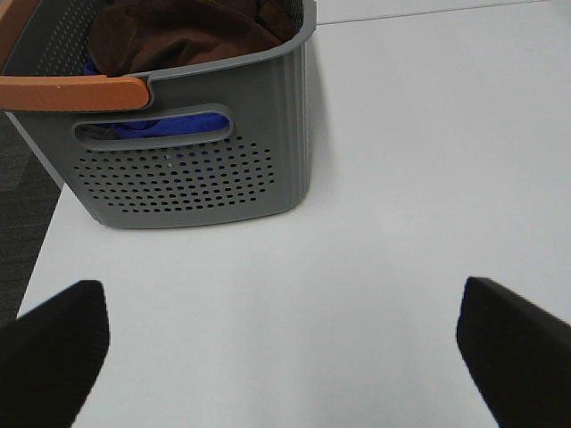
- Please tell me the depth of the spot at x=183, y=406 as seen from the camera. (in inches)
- 13.4 inches.
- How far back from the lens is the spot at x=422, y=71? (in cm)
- 58.3 centimetres.
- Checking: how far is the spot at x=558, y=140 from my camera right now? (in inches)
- 19.0 inches.
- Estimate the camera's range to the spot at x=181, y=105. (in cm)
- 32.3 centimetres.
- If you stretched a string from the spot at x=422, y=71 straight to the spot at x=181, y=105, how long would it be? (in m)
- 0.378 metres.
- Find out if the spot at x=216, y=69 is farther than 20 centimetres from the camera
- Yep.
